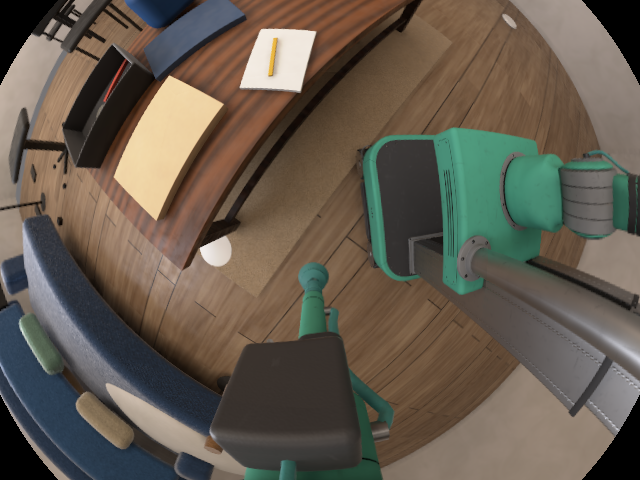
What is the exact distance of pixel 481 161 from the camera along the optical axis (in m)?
0.297

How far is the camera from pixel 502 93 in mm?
822

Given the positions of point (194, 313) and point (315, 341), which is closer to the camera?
point (315, 341)

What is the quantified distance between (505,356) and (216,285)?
2.454m

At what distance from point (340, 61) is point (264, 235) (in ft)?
3.106

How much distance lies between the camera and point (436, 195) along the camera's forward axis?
698mm

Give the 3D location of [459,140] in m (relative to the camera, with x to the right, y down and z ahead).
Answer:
(0.243, -0.173, 0.290)

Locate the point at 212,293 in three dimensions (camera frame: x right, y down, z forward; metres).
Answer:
(-0.577, 0.287, 1.026)

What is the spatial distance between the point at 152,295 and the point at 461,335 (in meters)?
2.050

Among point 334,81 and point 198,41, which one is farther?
point 334,81

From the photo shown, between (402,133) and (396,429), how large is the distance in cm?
237.1

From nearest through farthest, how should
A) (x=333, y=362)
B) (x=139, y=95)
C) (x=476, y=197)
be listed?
1. (x=333, y=362)
2. (x=476, y=197)
3. (x=139, y=95)

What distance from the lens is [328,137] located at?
0.881 m

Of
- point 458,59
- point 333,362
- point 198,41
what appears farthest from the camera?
point 458,59

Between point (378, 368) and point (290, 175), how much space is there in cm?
123.8

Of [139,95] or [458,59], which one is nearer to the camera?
[139,95]

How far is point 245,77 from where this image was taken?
41.4cm

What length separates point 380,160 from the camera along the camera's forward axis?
0.671 m

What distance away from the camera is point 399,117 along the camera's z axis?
87.6 cm

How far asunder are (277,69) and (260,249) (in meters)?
0.753

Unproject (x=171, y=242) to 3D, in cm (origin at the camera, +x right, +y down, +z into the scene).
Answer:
(-42.0, 0.7, 50.5)

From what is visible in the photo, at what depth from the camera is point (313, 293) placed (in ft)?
0.550

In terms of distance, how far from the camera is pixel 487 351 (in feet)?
3.968
